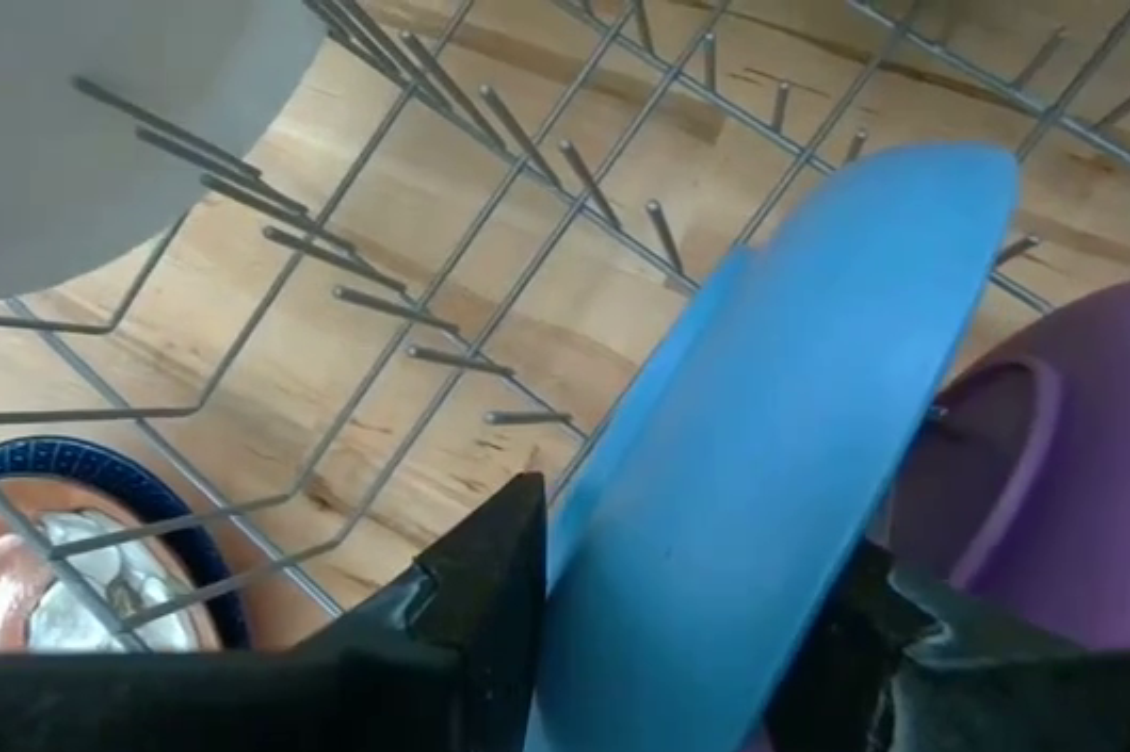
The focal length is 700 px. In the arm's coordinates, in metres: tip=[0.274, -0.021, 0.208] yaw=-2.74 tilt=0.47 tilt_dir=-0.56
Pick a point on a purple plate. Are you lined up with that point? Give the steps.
Purple plate: at (1088, 446)
Where the gripper would land: (641, 497)
Error right in the image: about 0.074 m
Error up in the image: about 0.007 m
Image right, in the arm's axes = (cos(yaw), sin(yaw)) = (cos(-2.74), sin(-2.74)) = (-0.920, -0.391)
Image up, in the arm's axes = (-sin(yaw), cos(yaw)) = (0.391, -0.920)
Move = error right * image right + error up * image up = 0.074 * (-0.920, -0.391) + 0.007 * (0.391, -0.920) = (-0.065, -0.035) m
Target = tip + move = (0.274, -0.021) + (-0.065, -0.035) = (0.209, -0.056) m
Length of the move = sqrt((-0.065)^2 + (-0.035)^2) = 0.074 m
Lined up (within 0.02 m)? 0.074 >= 0.02, so no
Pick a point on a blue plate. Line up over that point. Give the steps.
Blue plate: at (749, 469)
Where the gripper would land: (641, 497)
Error right in the image: about 0.017 m
Error up in the image: about 0.007 m
Image right, in the arm's axes = (cos(yaw), sin(yaw)) = (cos(-2.74), sin(-2.74)) = (-0.920, -0.391)
Image up, in the arm's axes = (-sin(yaw), cos(yaw)) = (0.391, -0.920)
Move = error right * image right + error up * image up = 0.017 * (-0.920, -0.391) + 0.007 * (0.391, -0.920) = (-0.013, -0.013) m
Target = tip + move = (0.274, -0.021) + (-0.013, -0.013) = (0.261, -0.034) m
Length of the move = sqrt((-0.013)^2 + (-0.013)^2) = 0.018 m
Lined up before the move (within 0.02 m)? 0.018 < 0.02, so yes
